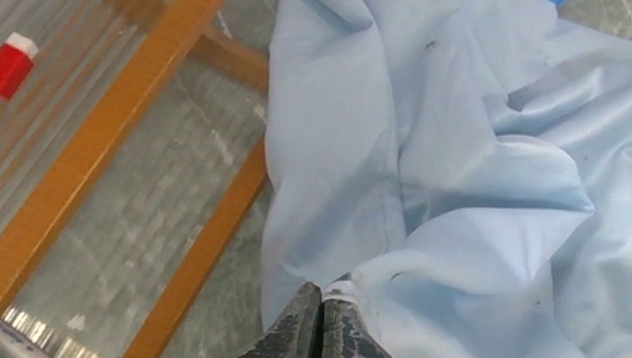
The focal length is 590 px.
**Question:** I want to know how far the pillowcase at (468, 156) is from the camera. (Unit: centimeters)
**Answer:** 39.5 centimeters.

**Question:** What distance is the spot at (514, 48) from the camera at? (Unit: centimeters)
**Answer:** 48.6 centimeters.

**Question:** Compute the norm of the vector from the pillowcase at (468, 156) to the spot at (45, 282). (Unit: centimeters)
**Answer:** 31.0 centimeters.

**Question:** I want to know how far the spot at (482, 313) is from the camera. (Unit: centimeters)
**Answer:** 37.7 centimeters.

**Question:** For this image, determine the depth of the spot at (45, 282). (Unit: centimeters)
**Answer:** 42.0 centimeters.

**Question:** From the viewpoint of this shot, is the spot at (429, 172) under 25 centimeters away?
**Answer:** No.

